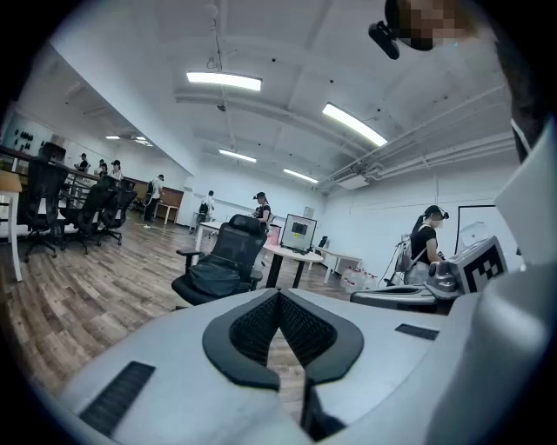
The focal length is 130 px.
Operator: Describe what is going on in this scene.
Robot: Several people, many in dark caps, are standing around a large room with a wood-look floor and white walls. There are desks, black office chairs and a screen, and part of a pale grey device with black gripping pads fills the foreground. On the right, a person stands by another pale grey device with a black-and-white marker on it.
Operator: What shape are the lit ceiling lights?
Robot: Long, narrow rectangles
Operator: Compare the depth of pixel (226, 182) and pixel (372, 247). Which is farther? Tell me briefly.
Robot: Pixel (226, 182) is more distant.
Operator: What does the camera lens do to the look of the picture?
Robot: It gives a wide fisheye view with dark, rounded corners
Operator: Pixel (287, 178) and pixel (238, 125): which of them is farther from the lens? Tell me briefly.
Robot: Pixel (287, 178) is further.
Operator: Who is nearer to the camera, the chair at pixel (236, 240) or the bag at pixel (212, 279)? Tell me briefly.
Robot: Closer: the bag
